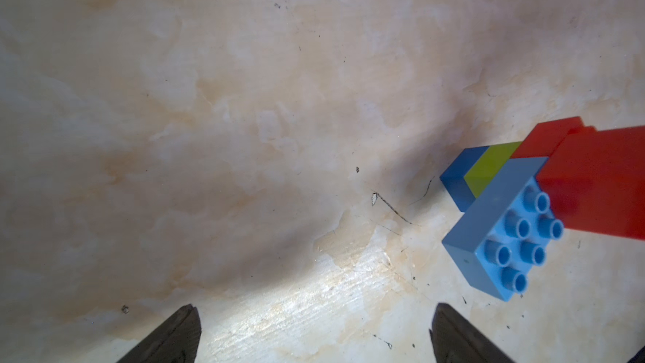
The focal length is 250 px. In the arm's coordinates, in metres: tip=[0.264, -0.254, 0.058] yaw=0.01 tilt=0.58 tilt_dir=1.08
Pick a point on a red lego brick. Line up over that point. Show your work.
Red lego brick: at (599, 175)
Going straight down, the gripper lands at: (287, 278)
Error right in the image ≈ 0.116 m
Error up in the image ≈ 0.052 m
Image right, in the arm's axes = (cos(yaw), sin(yaw)) = (cos(0.01), sin(0.01)) = (1.000, 0.010)
Image up, in the arm's axes = (-sin(yaw), cos(yaw)) = (-0.010, 1.000)
Move = error right · image right + error up · image up = 0.116 · (1.000, 0.010) + 0.052 · (-0.010, 1.000) = (0.115, 0.053) m
New position = tip + move = (0.264, -0.254) + (0.115, 0.053) = (0.379, -0.201) m
Length of the move = √(0.115² + 0.053²) = 0.127 m
Lined up already (within 0.02 m)? 0.127 ≥ 0.02, so no
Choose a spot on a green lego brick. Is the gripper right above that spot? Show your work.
Green lego brick: at (482, 172)
Going straight down, the gripper lands at: (287, 278)
Error right in the image ≈ 0.117 m
Error up in the image ≈ 0.057 m
Image right, in the arm's axes = (cos(yaw), sin(yaw)) = (cos(0.01), sin(0.01)) = (1.000, 0.010)
Image up, in the arm's axes = (-sin(yaw), cos(yaw)) = (-0.010, 1.000)
Move = error right · image right + error up · image up = 0.117 · (1.000, 0.010) + 0.057 · (-0.010, 1.000) = (0.116, 0.058) m
New position = tip + move = (0.264, -0.254) + (0.116, 0.058) = (0.380, -0.196) m
Length of the move = √(0.116² + 0.058²) = 0.130 m
Lined up (within 0.02 m)? 0.130 ≥ 0.02, so no
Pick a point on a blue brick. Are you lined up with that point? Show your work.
Blue brick: at (509, 223)
Going straight down, the gripper lands at: (287, 278)
Error right in the image ≈ 0.092 m
Error up in the image ≈ 0.032 m
Image right, in the arm's axes = (cos(yaw), sin(yaw)) = (cos(0.01), sin(0.01)) = (1.000, 0.010)
Image up, in the arm's axes = (-sin(yaw), cos(yaw)) = (-0.010, 1.000)
Move = error right · image right + error up · image up = 0.092 · (1.000, 0.010) + 0.032 · (-0.010, 1.000) = (0.092, 0.033) m
New position = tip + move = (0.264, -0.254) + (0.092, 0.033) = (0.356, -0.221) m
Length of the move = √(0.092² + 0.033²) = 0.098 m
Lined up (within 0.02 m)? 0.098 ≥ 0.02, so no
